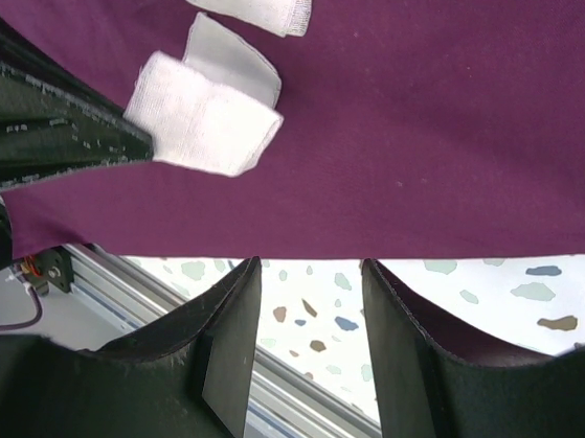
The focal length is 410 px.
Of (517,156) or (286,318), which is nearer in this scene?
(517,156)

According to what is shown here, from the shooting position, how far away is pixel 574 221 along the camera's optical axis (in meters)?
0.184

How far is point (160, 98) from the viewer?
0.607 feet

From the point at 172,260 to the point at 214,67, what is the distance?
196 millimetres

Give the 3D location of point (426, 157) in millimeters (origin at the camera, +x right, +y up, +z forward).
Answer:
(69, 32, 209)

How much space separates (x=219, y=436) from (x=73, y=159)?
144 millimetres

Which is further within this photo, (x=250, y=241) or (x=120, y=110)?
(x=250, y=241)

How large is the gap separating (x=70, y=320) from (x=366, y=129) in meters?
0.530

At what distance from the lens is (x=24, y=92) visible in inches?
6.29

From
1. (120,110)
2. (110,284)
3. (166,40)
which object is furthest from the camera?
(110,284)

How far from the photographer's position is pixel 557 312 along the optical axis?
0.696ft

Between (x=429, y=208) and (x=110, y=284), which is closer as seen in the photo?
(x=429, y=208)

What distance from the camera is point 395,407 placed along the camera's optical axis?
0.093 metres

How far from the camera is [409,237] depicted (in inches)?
9.31

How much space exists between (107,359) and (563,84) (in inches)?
7.52

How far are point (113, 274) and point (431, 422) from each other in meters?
0.445

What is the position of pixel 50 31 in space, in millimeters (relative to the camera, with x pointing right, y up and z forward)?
(-182, 141, 317)

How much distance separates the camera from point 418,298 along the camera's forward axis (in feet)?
0.338

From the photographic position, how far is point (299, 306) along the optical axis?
0.319 meters

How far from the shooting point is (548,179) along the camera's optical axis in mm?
182

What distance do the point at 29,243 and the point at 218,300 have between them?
482 millimetres

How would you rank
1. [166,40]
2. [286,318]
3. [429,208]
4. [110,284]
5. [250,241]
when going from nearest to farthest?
[429,208], [166,40], [250,241], [286,318], [110,284]

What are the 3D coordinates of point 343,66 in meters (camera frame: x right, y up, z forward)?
(0.026, 0.079, 0.210)
